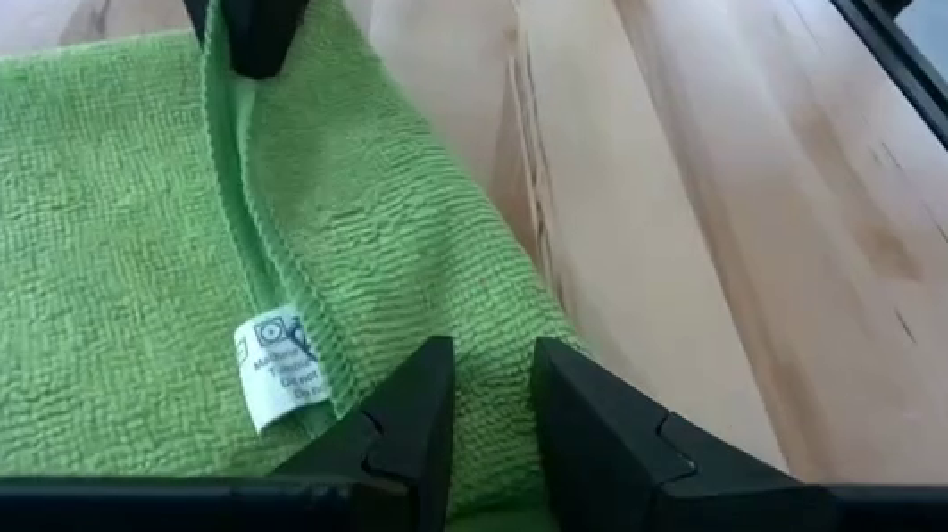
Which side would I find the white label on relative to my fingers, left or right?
Left.
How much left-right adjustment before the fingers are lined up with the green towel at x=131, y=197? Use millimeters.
Left by 84 mm.
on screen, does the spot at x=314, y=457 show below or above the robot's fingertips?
Below.
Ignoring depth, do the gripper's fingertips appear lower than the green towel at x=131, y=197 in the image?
Yes.
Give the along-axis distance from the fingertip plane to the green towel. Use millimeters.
34 mm.
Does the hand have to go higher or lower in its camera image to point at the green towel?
Up.
